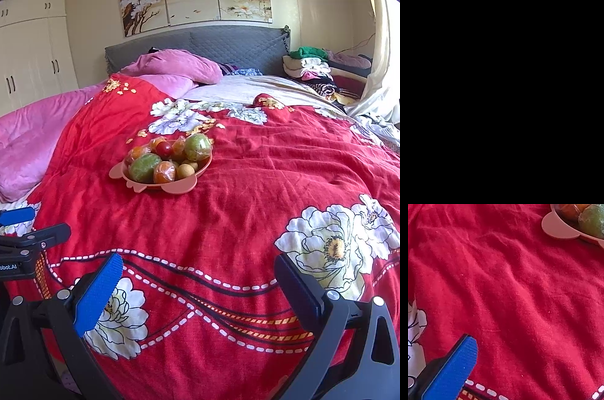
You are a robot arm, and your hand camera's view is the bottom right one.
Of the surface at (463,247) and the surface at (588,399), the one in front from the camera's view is the surface at (588,399).
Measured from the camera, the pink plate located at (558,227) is 0.21 metres away.
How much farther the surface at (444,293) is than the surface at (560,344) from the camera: 0.03 metres.
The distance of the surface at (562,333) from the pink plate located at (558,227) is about 0.11 metres.
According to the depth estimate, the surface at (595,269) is 0.19 metres from the camera.
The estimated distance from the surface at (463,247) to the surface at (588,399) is 0.18 metres.
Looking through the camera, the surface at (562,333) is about 0.16 metres away.
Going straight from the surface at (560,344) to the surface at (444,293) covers 0.10 metres.
